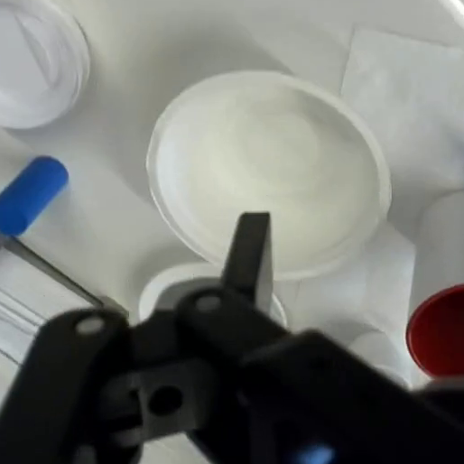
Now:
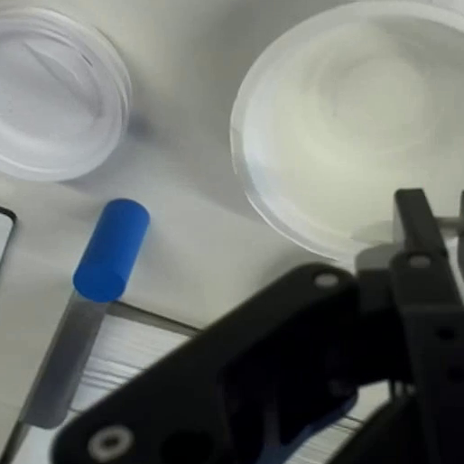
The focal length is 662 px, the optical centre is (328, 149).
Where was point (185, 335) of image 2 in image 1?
[64, 286]
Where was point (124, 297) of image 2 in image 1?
[22, 237]
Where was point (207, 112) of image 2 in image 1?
[143, 112]
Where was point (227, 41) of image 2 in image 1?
[177, 63]
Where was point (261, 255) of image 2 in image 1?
[151, 240]
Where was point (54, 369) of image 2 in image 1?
out of view
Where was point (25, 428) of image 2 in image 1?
out of view
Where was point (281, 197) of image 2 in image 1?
[178, 197]
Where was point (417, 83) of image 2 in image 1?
[314, 144]
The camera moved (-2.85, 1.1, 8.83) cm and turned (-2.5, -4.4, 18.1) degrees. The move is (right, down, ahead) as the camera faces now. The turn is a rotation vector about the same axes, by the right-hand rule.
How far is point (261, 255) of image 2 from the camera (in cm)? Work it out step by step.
Same point in image 1: (151, 240)
Lens distortion: small
With the camera's turn undone = (151, 240) rotated by (2.5, 4.4, -18.1) degrees = (236, 251)
Shift in x = 236 - 261 = -25 px
Pixels from centre = 236 - 328 = -92 px
Depth = (focal length · move right - pixels from centre · move ahead) / shift = (662 · (-2.85) - (-92) · 8.83) / (-25) = (-1886.7 - (-812.36)) / (-25) = -1074.34 / (-25) = 43.0 cm
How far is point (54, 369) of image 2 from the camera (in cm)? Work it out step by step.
Same point in image 1: out of view, so can't triangulate
Depth ≈ 39.1 cm
